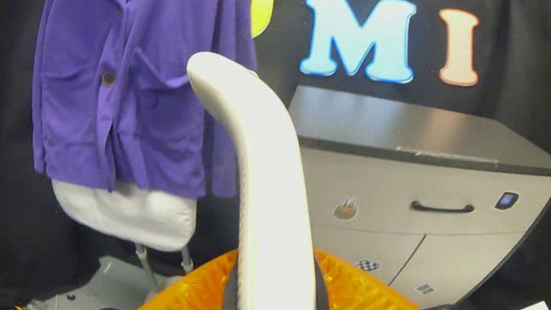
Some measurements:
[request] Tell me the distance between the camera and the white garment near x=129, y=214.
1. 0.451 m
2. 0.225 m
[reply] 1. 0.451 m
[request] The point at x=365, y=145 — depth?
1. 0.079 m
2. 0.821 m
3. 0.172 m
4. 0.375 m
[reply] 4. 0.375 m
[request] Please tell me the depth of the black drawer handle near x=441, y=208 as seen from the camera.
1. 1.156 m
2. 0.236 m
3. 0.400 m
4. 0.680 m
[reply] 3. 0.400 m
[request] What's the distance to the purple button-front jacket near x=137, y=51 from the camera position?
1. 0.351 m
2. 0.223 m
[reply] 1. 0.351 m
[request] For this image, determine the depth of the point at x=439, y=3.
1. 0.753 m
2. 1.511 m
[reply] 1. 0.753 m
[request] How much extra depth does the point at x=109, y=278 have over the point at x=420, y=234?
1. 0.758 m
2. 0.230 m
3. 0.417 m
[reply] 1. 0.758 m
